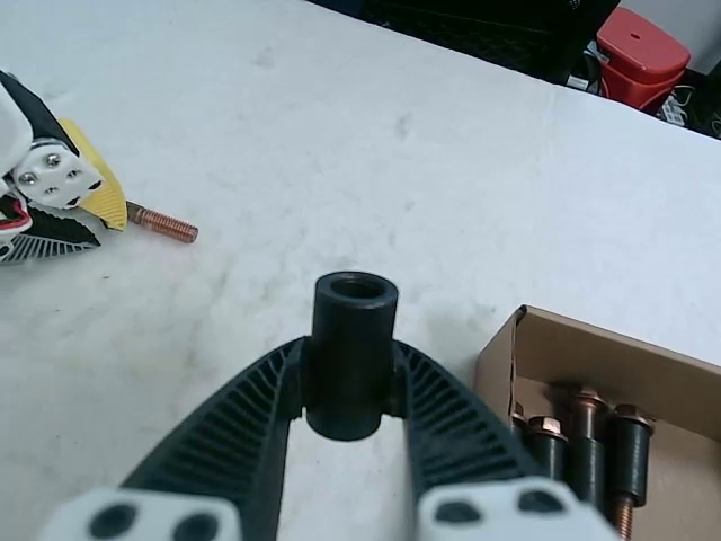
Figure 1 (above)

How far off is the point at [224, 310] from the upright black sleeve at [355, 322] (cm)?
Around 14.6 centimetres.
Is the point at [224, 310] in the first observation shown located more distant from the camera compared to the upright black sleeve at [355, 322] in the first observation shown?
Yes
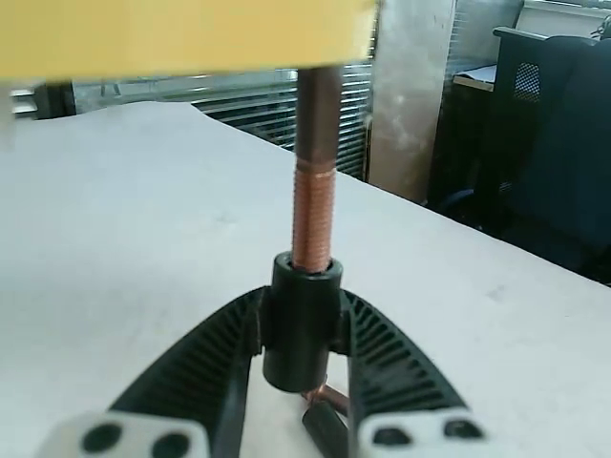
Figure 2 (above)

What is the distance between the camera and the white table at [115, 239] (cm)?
I'd say 38.4 centimetres.
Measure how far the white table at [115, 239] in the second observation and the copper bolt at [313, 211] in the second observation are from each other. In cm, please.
Around 33.1 centimetres.
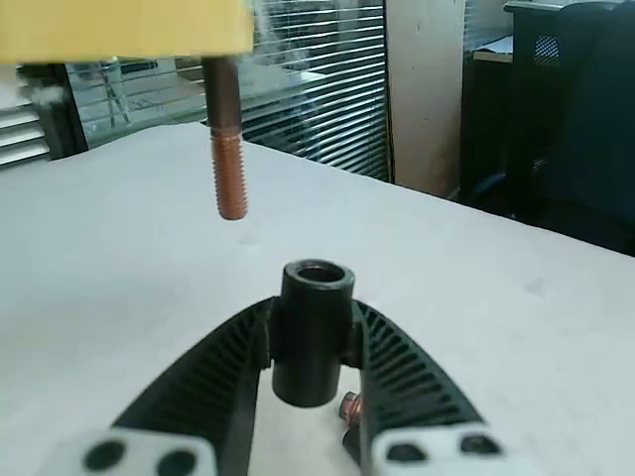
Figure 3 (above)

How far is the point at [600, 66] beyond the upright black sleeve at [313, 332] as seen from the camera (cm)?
33.1 centimetres more distance.
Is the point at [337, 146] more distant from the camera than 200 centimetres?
No
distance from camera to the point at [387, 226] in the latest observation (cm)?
About 46.9 centimetres from the camera.
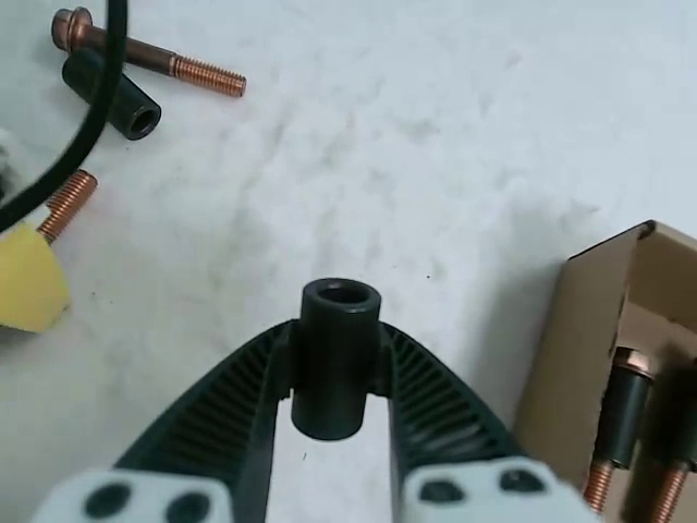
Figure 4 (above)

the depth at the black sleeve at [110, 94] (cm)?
The depth is 18.6 centimetres.
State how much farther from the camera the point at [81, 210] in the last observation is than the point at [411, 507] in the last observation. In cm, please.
Looks like 11.4 centimetres.
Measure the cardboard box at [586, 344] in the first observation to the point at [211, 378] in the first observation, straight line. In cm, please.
About 16.9 centimetres, straight-line.
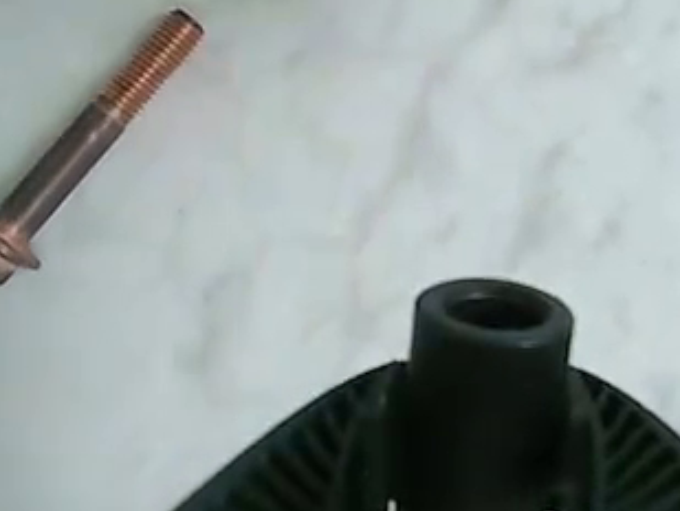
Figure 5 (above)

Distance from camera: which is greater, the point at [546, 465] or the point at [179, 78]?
The farther one is the point at [179, 78].
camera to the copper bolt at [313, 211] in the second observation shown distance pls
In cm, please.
Somewhere near 10.5 centimetres.
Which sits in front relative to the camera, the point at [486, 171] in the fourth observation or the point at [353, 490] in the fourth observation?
The point at [353, 490] in the fourth observation is in front.
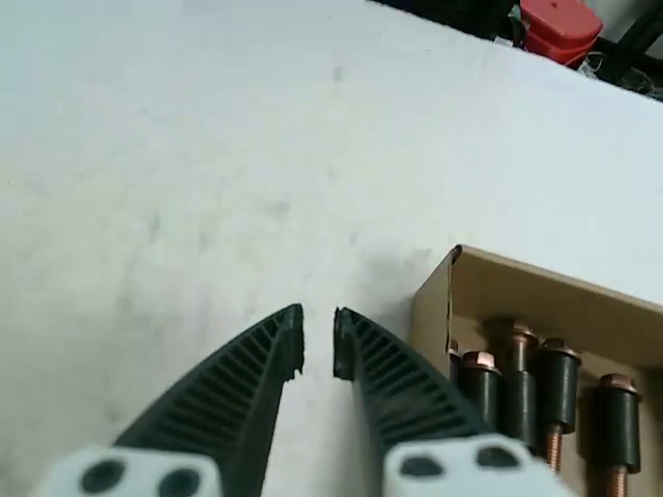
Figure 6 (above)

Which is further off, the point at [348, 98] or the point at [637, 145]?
That's the point at [637, 145].
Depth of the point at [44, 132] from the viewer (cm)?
25.0 centimetres from the camera.
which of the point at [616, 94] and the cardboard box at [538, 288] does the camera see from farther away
the point at [616, 94]
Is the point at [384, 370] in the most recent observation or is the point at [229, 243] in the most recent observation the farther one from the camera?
Probably the point at [229, 243] in the most recent observation.
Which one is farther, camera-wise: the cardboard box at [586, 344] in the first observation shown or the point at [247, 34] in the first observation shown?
That would be the point at [247, 34] in the first observation shown.
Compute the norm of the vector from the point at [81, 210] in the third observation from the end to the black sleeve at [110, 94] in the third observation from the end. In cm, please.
Around 4.5 centimetres.
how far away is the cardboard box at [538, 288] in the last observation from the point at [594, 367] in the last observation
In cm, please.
The distance is about 7.0 centimetres.
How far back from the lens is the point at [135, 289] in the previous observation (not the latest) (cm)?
Approximately 24.5 centimetres.
